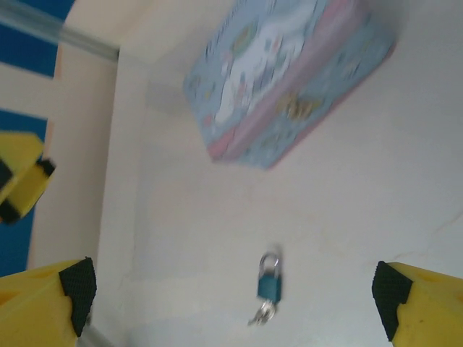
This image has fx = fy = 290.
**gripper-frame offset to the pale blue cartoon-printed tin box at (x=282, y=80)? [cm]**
4 right; 4 up; 16 forward

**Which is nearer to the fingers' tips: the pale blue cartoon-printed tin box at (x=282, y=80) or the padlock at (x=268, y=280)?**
pale blue cartoon-printed tin box

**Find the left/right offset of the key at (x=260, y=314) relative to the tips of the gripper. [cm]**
3 right

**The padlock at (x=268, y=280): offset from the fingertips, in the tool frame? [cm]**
4 right; 15 down; 14 forward

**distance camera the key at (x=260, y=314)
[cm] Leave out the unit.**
29

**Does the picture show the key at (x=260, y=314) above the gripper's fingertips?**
no

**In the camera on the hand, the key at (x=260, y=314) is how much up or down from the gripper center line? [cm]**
19 down

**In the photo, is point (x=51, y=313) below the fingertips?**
yes

